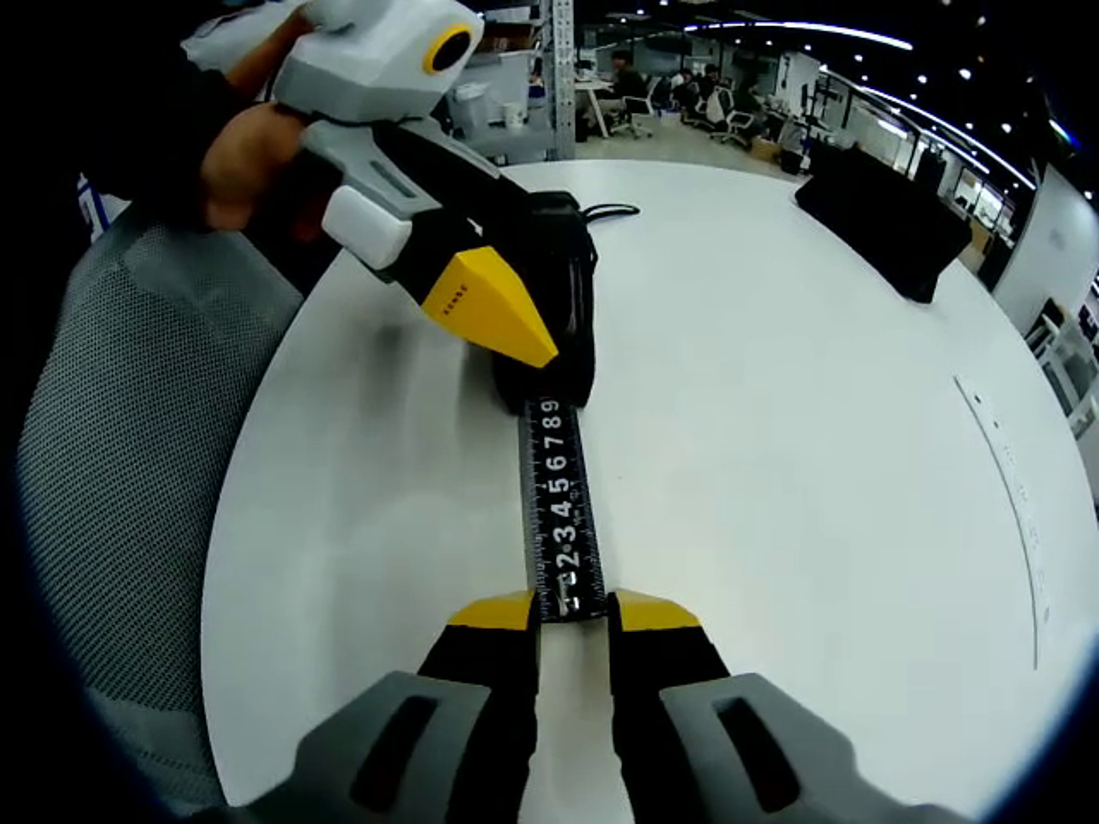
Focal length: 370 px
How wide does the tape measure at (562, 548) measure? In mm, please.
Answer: 25 millimeters
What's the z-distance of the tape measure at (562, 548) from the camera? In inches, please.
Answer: 4.8 inches
